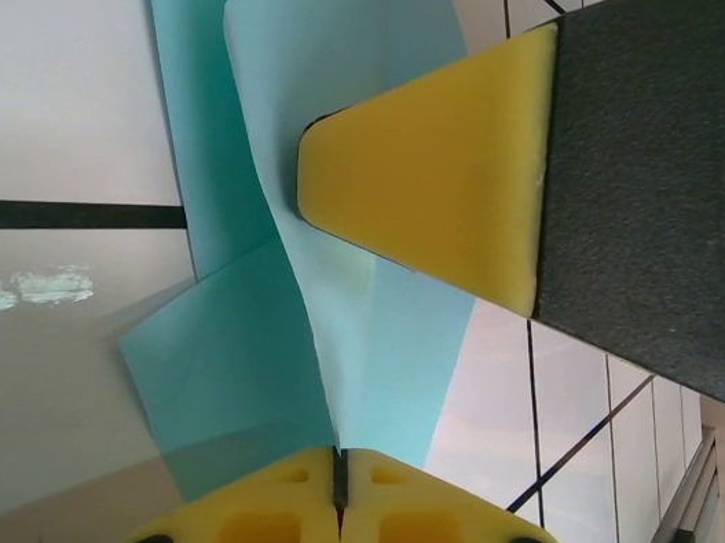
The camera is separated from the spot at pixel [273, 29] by 4.1 inches.
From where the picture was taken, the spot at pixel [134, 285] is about 3.4 inches away.
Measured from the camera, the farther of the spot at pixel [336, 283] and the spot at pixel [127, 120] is the spot at pixel [336, 283].
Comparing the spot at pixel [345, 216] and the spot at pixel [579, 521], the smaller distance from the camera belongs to the spot at pixel [345, 216].
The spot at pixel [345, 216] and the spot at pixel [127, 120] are 1.5 inches apart.
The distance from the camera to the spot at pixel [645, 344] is 2.7 inches.
